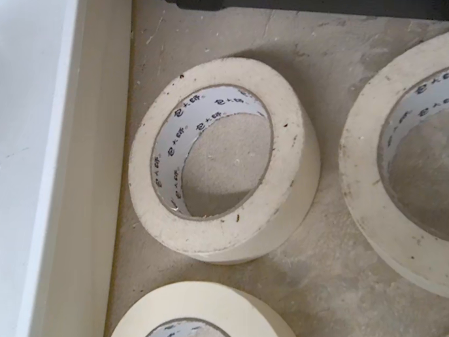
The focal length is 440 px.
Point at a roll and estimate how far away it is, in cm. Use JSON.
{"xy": [232, 86], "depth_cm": 26.7}
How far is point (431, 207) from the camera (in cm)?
22.8
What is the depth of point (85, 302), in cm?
26.5
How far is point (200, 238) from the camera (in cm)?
24.6
